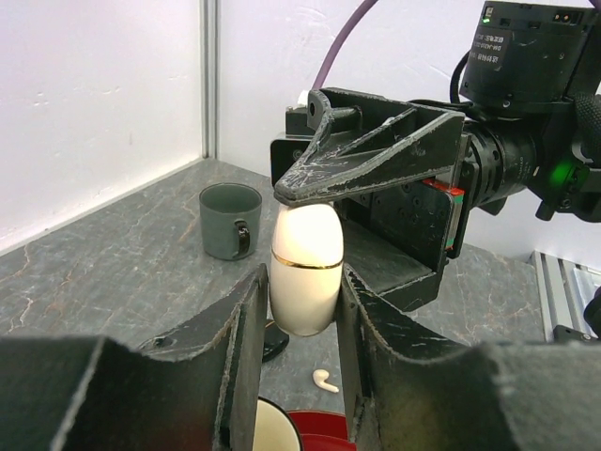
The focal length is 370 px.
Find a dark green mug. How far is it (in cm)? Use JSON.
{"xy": [242, 215], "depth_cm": 50.0}
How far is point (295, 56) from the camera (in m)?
0.708
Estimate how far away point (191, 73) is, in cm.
75.6
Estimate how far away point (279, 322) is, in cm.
12.0
